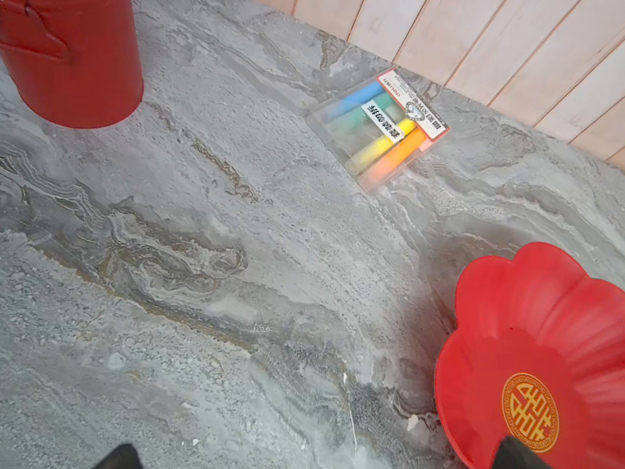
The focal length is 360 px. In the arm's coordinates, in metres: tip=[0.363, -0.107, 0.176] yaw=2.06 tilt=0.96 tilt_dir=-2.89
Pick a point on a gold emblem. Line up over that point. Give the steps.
Gold emblem: pixel (527, 400)
Where the gripper would land: (241, 446)
Gap right in the picture ≈ 0.239 m
Gap up in the picture ≈ 0.030 m
Picture right, in the arm's axes = (cos(yaw), sin(yaw)) = (cos(2.06), sin(2.06)) = (-0.470, 0.883)
Picture up, in the arm's axes = (-sin(yaw), cos(yaw)) = (-0.883, -0.470)
Move = gap right * picture right + gap up * picture up = 0.239 * (-0.470, 0.883) + 0.030 * (-0.883, -0.470) = (-0.139, 0.197) m
New position = tip + move = (0.363, -0.107) + (-0.139, 0.197) = (0.224, 0.090) m
Length of the move = sqrt((-0.139)^2 + 0.197^2) = 0.241 m
Lined up before the move (within 0.02 m)? 0.241 >= 0.02, so no
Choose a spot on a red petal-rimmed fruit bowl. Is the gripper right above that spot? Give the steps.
Red petal-rimmed fruit bowl: pixel (555, 373)
Where the gripper would land: (241, 446)
Gap right in the picture ≈ 0.277 m
Gap up in the picture ≈ 0.052 m
Picture right, in the arm's axes = (cos(yaw), sin(yaw)) = (cos(2.06), sin(2.06)) = (-0.470, 0.883)
Picture up, in the arm's axes = (-sin(yaw), cos(yaw)) = (-0.883, -0.470)
Move = gap right * picture right + gap up * picture up = 0.277 * (-0.470, 0.883) + 0.052 * (-0.883, -0.470) = (-0.176, 0.220) m
New position = tip + move = (0.363, -0.107) + (-0.176, 0.220) = (0.187, 0.113) m
Length of the move = sqrt((-0.176)^2 + 0.220^2) = 0.282 m
Lined up (within 0.02 m)? 0.282 >= 0.02, so no
